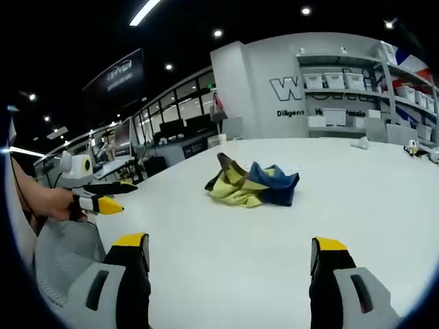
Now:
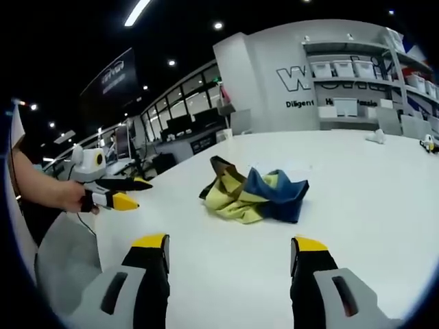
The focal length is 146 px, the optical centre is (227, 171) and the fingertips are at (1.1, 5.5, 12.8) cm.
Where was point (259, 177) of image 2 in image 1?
[260, 169]
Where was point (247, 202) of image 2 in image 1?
[249, 190]
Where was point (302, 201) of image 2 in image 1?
[294, 190]
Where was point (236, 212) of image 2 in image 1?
[241, 198]
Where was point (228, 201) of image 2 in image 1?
[232, 190]
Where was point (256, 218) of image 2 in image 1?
[257, 203]
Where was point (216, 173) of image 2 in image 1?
[222, 166]
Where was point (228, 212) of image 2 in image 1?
[232, 199]
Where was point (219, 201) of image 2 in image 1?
[224, 190]
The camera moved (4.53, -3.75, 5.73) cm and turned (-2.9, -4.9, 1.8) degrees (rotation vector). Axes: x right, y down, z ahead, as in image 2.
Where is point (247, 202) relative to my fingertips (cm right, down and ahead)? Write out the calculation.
Same point in image 1: (249, 190)
Lens distortion: small
Corrected for the turn = (249, 190) rotated by (2.9, 4.9, -1.8) degrees = (262, 182)
Disparity in y = 182 - 202 = -20 px
Pixels from centre = 182 - 171 = 11 px
Depth = (focal length × move down - pixels from centre × move ahead) / disparity = (146 × (-3.75) - 11 × 5.73) / (-20) = (-547.5 - 63.03) / (-20) = -610.53 / (-20) = 30.5 cm
Right of the camera ≈ 4.3 cm
Down from the camera ≈ 6.7 cm
Offset = (right, down, depth) - fingertips = (4.3, 6.7, 30.5) - (1.1, 5.5, 12.8) = (3.2, 1.2, 17.7) cm
Is that point where the fingertips would close? no
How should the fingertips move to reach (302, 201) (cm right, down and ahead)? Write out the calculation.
Same point in image 1: (294, 190)
Lens distortion: too large to triangulate
Estimated depth ≈ 26.7 cm
Right of the camera ≈ 15.4 cm
Down from the camera ≈ 6.2 cm
Offset = (right, down, depth) - fingertips = (15.4, 6.2, 26.7) - (1.1, 5.5, 12.8) = (14.3, 0.7, 13.9) cm
Is that point where the fingertips would close? no
